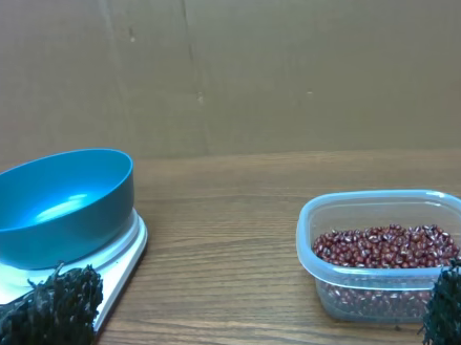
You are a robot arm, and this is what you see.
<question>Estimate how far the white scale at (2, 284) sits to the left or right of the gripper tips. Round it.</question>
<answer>Left: 27 cm</answer>
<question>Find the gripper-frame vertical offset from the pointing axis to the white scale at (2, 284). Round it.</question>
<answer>Down: 18 cm</answer>
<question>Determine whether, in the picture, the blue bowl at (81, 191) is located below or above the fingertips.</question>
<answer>Above</answer>
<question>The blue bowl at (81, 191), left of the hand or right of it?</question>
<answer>Left</answer>
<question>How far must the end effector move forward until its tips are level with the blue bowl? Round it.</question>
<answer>Approx. 30 cm</answer>
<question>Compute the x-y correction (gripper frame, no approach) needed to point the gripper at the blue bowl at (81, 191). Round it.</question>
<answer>Left: 24 cm and down: 14 cm</answer>
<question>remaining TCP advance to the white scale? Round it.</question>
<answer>Approx. 18 cm</answer>
